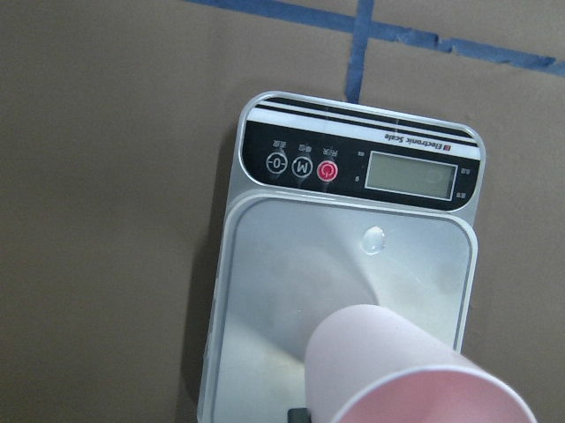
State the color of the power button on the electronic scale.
Red

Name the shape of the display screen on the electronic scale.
Rectangular

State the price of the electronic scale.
Can't tell from the photo

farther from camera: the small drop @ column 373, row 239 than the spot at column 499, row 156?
No

